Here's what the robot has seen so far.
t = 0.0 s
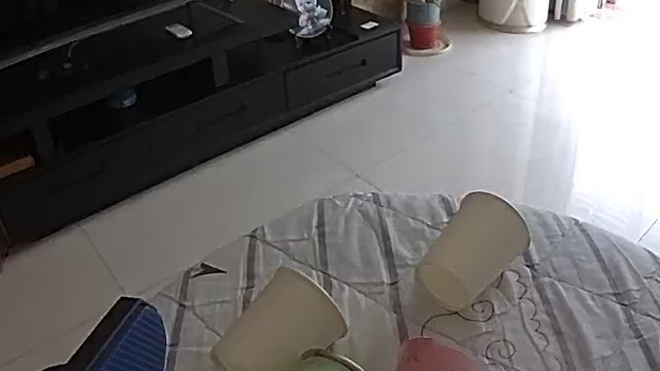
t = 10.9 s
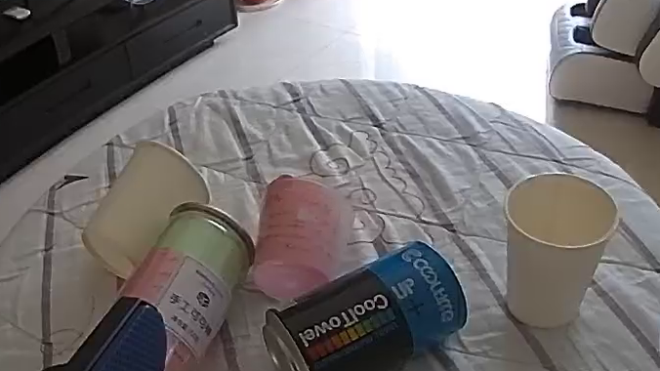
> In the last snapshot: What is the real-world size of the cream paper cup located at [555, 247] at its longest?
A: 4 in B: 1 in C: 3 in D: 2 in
A
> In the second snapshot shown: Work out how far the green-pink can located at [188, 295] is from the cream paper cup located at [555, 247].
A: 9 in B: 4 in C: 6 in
A
